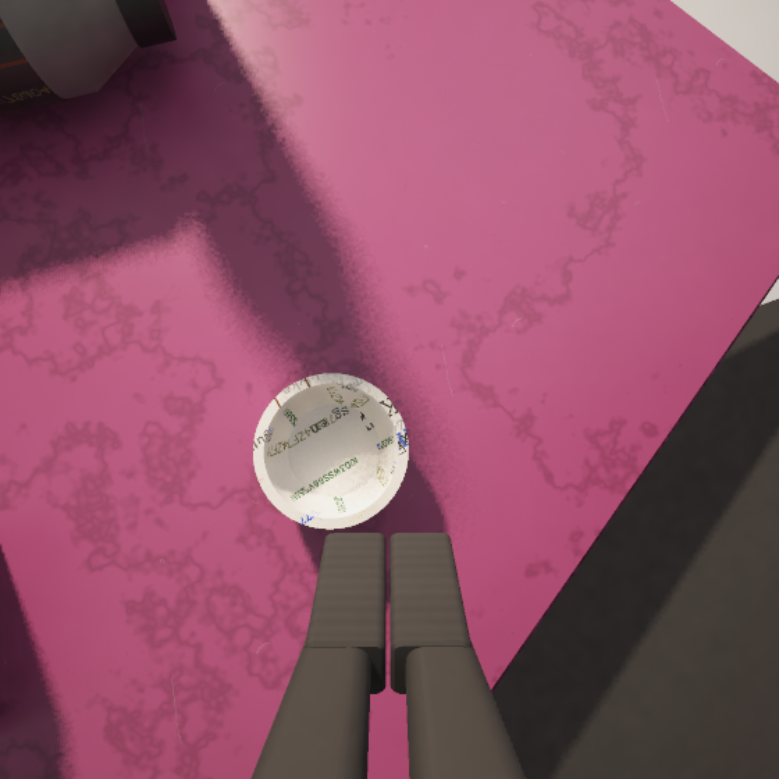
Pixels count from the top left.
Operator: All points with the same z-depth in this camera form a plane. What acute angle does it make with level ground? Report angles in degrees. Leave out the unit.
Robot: 8
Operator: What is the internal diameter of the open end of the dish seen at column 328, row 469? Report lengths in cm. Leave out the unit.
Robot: 4.4
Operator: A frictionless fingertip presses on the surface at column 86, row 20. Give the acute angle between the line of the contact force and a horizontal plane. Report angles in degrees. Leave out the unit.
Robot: 26
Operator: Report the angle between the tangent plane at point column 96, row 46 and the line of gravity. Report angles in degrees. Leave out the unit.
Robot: 6
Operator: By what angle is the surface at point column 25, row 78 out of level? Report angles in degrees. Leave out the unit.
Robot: 86
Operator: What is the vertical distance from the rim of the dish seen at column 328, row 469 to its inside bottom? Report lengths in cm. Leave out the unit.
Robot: 1.8
